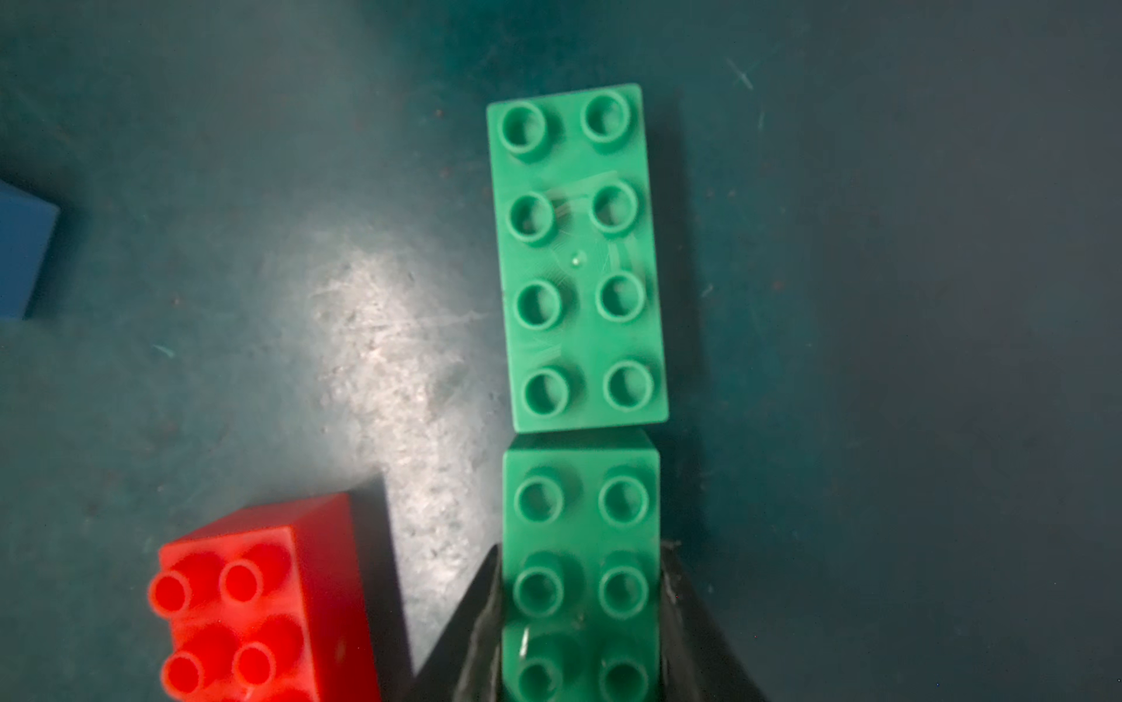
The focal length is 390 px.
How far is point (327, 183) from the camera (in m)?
0.109
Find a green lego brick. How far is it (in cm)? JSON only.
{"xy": [580, 547], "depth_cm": 7.8}
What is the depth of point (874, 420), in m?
0.101
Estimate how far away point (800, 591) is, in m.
0.102
